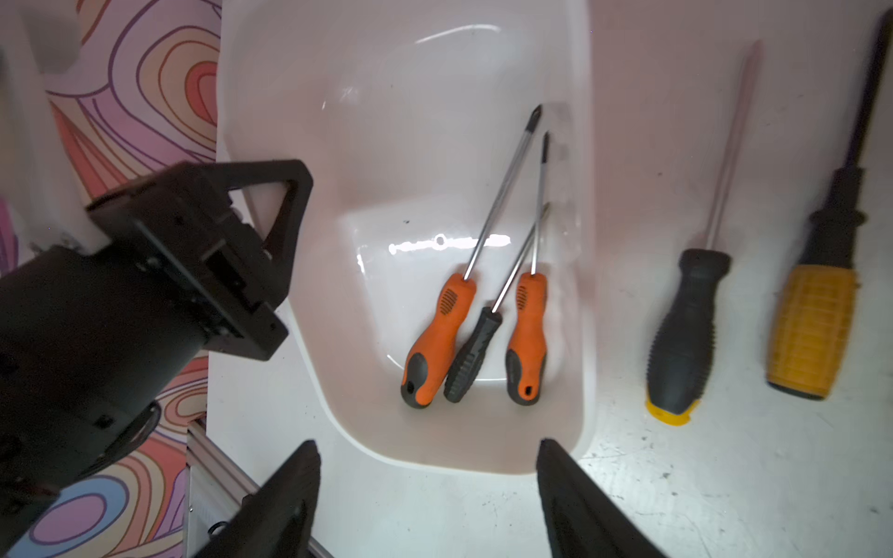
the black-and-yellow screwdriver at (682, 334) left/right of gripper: right
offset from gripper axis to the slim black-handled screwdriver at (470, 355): right: 23 mm; down: 55 mm
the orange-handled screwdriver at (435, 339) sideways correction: left: 2 mm
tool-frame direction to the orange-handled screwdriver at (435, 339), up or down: down
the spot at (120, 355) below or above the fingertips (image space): above
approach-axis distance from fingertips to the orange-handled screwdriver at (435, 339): 116 mm
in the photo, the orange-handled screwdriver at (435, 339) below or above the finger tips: above
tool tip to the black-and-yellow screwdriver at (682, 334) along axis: 72 mm
